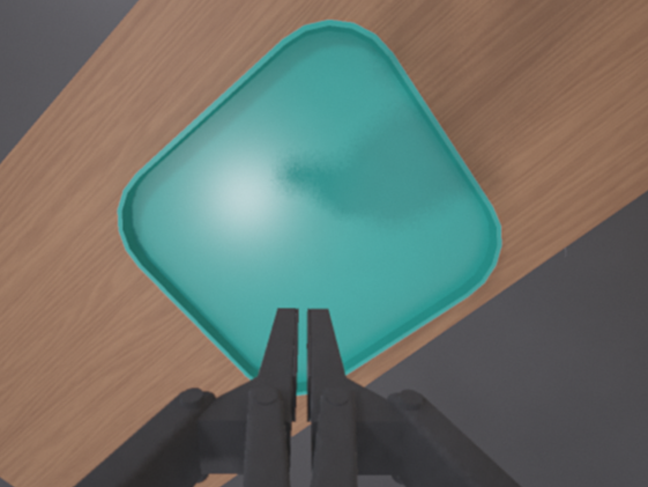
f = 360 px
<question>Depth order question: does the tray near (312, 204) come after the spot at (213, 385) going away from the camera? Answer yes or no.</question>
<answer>No.</answer>
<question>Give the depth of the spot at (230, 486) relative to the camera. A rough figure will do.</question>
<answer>It's about 295 mm away.</answer>
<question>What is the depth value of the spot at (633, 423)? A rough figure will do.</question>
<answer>Depth: 283 mm.</answer>
